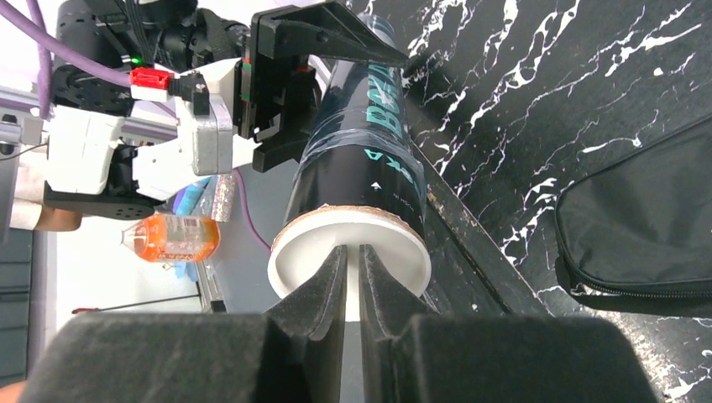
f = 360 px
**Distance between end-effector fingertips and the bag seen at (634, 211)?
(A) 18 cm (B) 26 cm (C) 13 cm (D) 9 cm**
B

